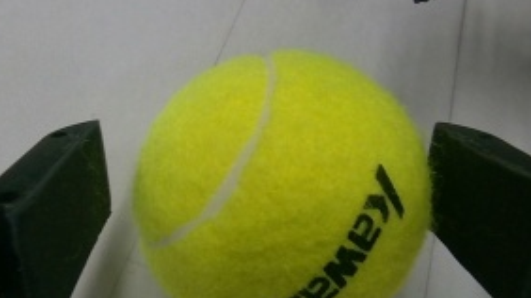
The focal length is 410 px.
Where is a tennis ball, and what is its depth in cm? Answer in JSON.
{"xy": [281, 180], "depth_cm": 6.5}
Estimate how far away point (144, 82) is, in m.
0.140
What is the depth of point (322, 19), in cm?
16.9
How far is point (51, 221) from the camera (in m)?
0.075
